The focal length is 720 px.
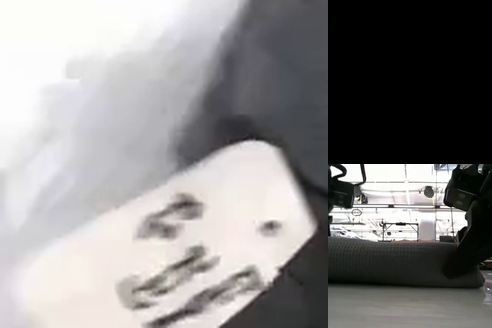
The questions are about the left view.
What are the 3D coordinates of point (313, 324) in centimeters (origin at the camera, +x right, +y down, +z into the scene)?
(1.3, 1.4, 6.3)

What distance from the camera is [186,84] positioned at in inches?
6.12

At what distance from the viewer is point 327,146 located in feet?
0.443

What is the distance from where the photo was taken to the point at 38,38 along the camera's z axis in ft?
0.500

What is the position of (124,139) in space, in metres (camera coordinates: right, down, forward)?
(-0.007, -0.005, 0.156)

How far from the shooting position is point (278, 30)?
13.9 cm

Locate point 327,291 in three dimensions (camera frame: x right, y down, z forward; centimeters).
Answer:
(1.6, 1.2, 6.8)

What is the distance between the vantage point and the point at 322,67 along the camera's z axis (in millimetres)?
135

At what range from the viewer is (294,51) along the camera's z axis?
13.7cm

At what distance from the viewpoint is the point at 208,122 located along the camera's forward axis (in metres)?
0.156

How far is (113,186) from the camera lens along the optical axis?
156 millimetres

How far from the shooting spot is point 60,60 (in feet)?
0.502

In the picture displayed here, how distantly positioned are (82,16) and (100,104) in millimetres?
18
